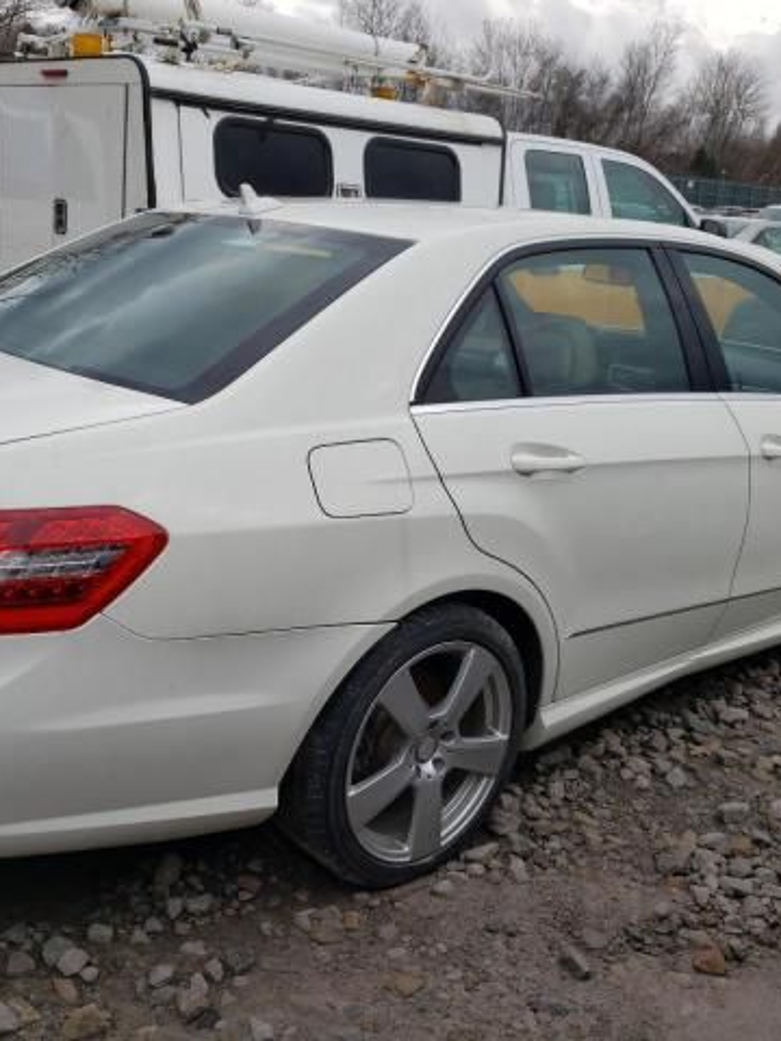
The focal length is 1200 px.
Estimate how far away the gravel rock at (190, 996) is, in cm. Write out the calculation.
Edges: (193, 973), (193, 1020)
Physical size ≈ 9.3 cm
Size in the image = 1020 - 973 = 47 px
Depth = focal length × physical size / size in the image = 1200 × 9.3 / 47 = 237.4 cm
